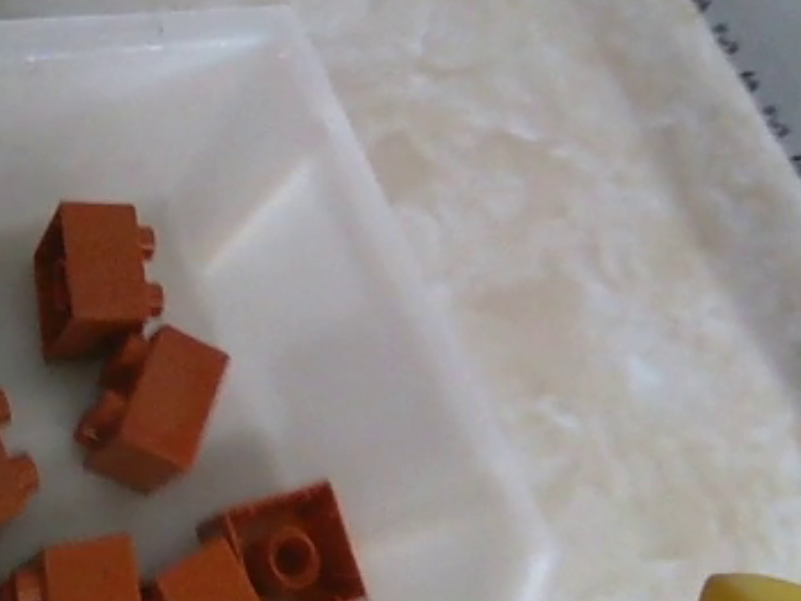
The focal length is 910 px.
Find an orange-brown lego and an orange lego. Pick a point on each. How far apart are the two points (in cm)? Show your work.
Orange-brown lego: at (141, 430), depth ≈ 20.7 cm
Orange lego: at (290, 542), depth ≈ 22.6 cm
Offset across the image ≈ 4.6 cm
Depth offset = 22.6 - 20.7 = 1.9 cm
Straight-line distance = sqrt(offset across the image^2 + depth offset^2) = sqrt(4.6^2 + 1.9^2) = 5.0 cm
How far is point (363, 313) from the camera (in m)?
0.210
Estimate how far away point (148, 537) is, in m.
0.228
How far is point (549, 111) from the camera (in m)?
0.385
